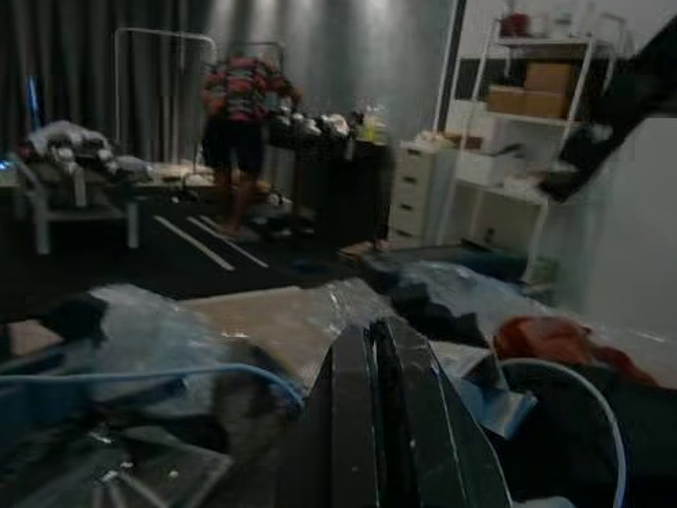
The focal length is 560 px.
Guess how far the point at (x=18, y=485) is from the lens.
Around 268 millimetres.

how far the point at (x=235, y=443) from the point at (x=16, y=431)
Looks like 118 millimetres.

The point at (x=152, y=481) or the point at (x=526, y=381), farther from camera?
The point at (x=526, y=381) lies farther out.

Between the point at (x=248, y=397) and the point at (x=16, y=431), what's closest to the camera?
The point at (x=16, y=431) is nearer.

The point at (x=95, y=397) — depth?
It's 323 millimetres away.

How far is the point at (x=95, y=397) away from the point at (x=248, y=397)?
Roughly 90 millimetres.

